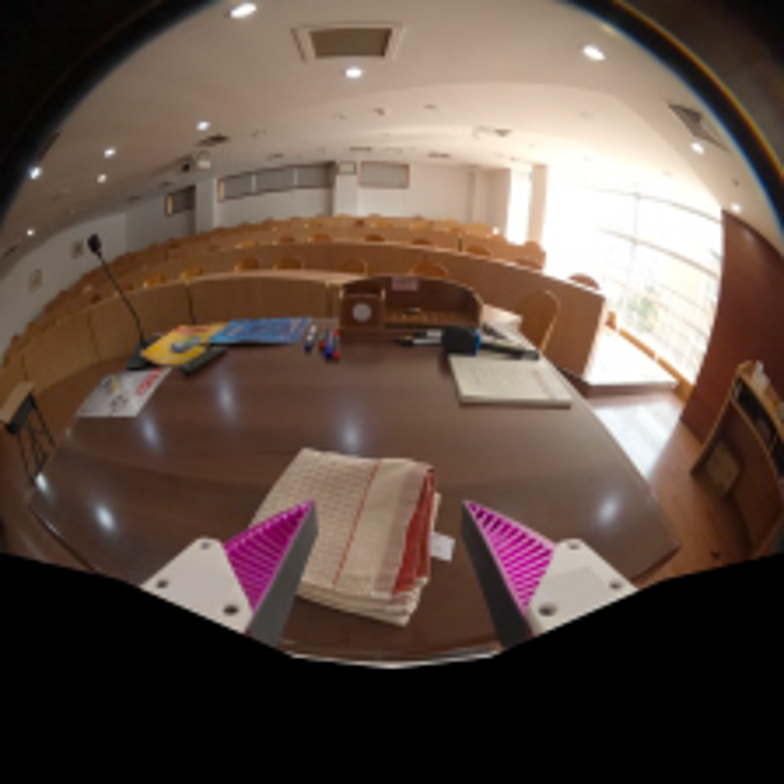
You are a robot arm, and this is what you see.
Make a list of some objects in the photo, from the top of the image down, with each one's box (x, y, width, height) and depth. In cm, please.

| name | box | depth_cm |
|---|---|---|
| black microphone | [88, 234, 66, 137] | 62.0 |
| wooden chair | [410, 259, 38, 21] | 266.2 |
| wooden chair | [340, 259, 28, 17] | 264.9 |
| wooden desk organizer | [340, 276, 143, 56] | 79.8 |
| wooden chair | [514, 290, 46, 64] | 202.1 |
| blue book | [210, 318, 102, 25] | 82.0 |
| yellow book | [144, 322, 80, 46] | 74.1 |
| open notebook | [448, 354, 122, 56] | 62.0 |
| folded beige cloth | [256, 448, 182, 178] | 28.2 |

